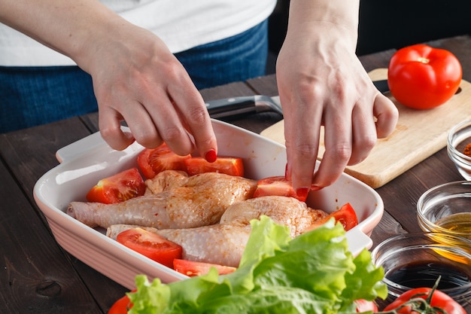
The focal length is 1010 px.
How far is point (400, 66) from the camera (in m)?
1.103
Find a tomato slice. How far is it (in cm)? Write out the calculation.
Location: (150, 245)
Opposite edges: (120, 233), (180, 257)
Apparent size = √((180 - 120)² + (257 - 233)²) = 65 px
Physical size ≈ 5.3 cm
Depth = focal length · physical size / apparent size = 1010 · 5.3 / 65 = 82.4 cm
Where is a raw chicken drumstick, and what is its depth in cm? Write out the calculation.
Location: (234, 228)
Opposite edges: (107, 236), (324, 211)
Apparent size = √((324 - 107)² + (236 - 211)²) = 218 px
Physical size ≈ 18.0 cm
Depth = focal length · physical size / apparent size = 1010 · 18.0 / 218 = 83.4 cm
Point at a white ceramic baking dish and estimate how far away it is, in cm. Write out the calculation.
Location: (109, 163)
Opposite edges: (40, 205), (371, 190)
Apparent size = √((371 - 40)² + (205 - 190)²) = 331 px
Physical size ≈ 29.8 cm
Depth = focal length · physical size / apparent size = 1010 · 29.8 / 331 = 90.9 cm
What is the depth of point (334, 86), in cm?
83.8
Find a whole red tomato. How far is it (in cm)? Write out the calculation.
Location: (423, 76)
Opposite edges: (387, 77), (461, 74)
Apparent size = √((461 - 387)² + (77 - 74)²) = 74 px
Physical size ≈ 8.0 cm
Depth = focal length · physical size / apparent size = 1010 · 8.0 / 74 = 109.2 cm
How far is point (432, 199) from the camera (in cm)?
91.1
